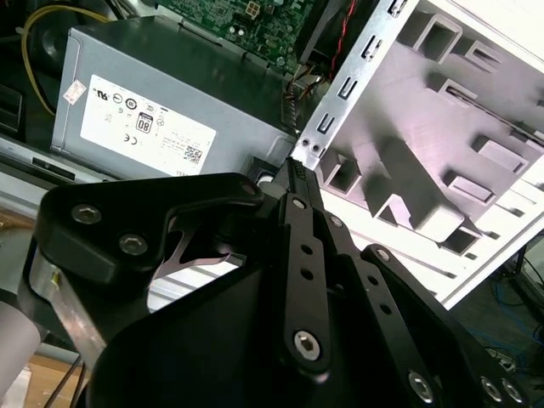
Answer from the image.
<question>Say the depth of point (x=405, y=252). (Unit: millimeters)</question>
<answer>Approximately 452 mm</answer>
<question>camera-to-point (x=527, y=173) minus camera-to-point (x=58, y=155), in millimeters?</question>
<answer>Approximately 168 mm</answer>
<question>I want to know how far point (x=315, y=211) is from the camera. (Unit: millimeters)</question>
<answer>Approximately 126 mm</answer>
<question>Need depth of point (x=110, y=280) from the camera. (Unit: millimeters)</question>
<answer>Approximately 69 mm</answer>
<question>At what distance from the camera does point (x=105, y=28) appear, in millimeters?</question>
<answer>Approximately 203 mm</answer>
